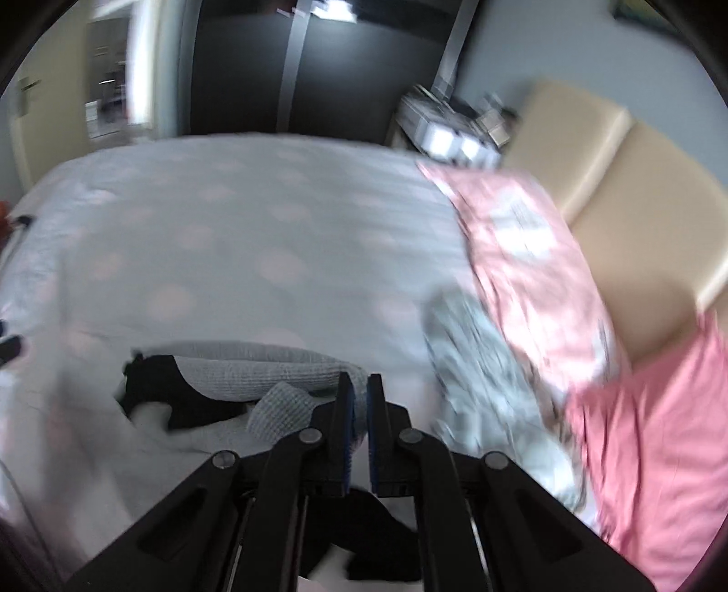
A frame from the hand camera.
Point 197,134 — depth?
1308 mm.
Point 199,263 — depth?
363 mm.
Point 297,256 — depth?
415 mm.
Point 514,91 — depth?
825 mm.
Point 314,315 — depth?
357 mm.
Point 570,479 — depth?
229 mm.
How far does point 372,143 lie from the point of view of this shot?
1543 mm.
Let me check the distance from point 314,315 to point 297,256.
112 mm.
